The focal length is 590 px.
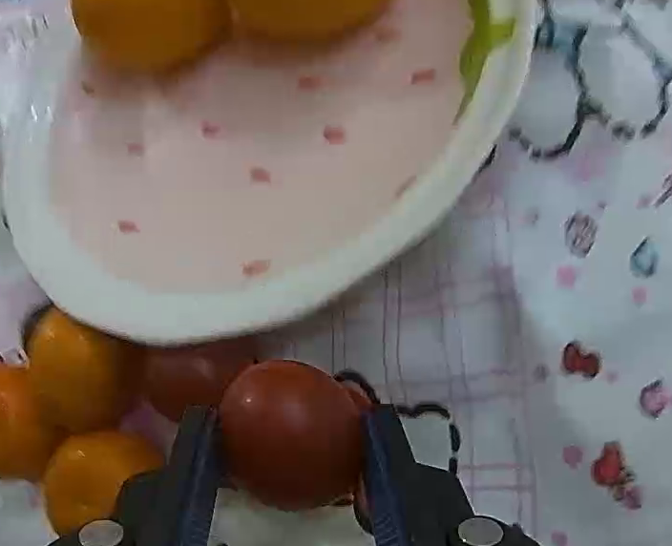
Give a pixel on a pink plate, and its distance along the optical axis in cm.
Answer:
(238, 185), 19.0 cm

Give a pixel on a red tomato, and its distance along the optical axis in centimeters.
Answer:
(290,438), 11.2 centimeters

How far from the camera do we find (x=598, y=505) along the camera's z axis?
0.380ft

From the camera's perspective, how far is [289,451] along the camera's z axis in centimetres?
11.2

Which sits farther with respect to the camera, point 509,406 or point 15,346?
point 15,346

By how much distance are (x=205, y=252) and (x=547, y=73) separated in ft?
0.380

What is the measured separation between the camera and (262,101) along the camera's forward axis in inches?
7.76

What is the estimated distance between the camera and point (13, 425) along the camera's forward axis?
17.4 cm

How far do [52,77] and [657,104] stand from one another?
0.222 m

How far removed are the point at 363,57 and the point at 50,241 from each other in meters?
0.123

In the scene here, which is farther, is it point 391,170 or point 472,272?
point 391,170

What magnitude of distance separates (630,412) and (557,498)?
26 millimetres

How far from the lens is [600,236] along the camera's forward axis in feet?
0.431

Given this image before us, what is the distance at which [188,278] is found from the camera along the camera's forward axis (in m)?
0.175

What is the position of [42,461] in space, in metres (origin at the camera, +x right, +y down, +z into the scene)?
(-0.102, 0.067, 0.181)

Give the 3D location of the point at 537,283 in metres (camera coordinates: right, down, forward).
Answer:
(0.048, 0.002, 0.135)

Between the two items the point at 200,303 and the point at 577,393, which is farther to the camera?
the point at 200,303

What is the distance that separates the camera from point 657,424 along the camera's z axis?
112 millimetres

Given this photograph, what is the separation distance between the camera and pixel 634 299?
122mm
